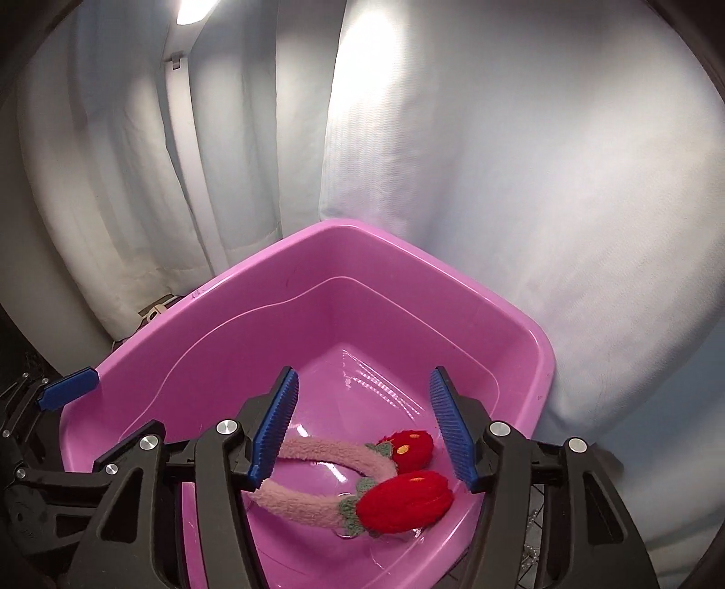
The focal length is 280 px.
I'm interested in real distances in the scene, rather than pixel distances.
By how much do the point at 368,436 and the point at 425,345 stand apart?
132 mm

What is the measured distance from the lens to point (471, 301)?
224mm

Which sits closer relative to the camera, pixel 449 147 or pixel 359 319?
pixel 449 147

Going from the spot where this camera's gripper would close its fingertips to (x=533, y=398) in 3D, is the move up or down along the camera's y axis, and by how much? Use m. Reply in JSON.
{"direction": "down", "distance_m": 0.023}

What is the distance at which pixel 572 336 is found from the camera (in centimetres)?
15.7

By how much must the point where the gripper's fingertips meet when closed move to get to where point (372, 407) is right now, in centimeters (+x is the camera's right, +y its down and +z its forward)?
(0.9, 8.8, 20.7)

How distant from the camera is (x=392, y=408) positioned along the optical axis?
33.6 cm

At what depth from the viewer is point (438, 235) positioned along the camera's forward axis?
0.288 meters

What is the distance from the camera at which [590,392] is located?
0.457 ft

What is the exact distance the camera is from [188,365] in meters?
0.217

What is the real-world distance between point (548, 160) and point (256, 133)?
392 mm

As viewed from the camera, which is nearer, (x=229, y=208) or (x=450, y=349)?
(x=450, y=349)

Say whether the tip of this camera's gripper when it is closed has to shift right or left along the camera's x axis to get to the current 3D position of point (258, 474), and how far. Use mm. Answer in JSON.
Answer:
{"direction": "left", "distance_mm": 31}

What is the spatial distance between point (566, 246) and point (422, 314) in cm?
15.0

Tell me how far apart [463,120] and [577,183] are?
0.362 ft

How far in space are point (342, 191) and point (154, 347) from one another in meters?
0.225

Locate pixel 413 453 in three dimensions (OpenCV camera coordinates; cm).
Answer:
(5.2, 15.2, 26.3)

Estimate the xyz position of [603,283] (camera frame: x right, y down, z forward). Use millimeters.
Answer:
(145, -15, 122)

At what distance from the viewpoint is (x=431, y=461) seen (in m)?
0.273

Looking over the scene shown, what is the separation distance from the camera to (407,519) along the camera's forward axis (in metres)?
0.132

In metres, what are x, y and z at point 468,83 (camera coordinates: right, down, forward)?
(0.085, -0.182, 0.159)

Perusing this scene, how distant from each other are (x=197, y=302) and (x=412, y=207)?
8.03 inches

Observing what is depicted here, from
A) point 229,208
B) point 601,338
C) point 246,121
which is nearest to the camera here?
point 601,338

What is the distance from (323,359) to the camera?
0.378 meters

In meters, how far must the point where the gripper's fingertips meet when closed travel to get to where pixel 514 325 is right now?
0.141

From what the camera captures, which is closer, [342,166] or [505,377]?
[505,377]

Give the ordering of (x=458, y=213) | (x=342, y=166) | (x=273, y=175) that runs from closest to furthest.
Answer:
(x=342, y=166), (x=458, y=213), (x=273, y=175)
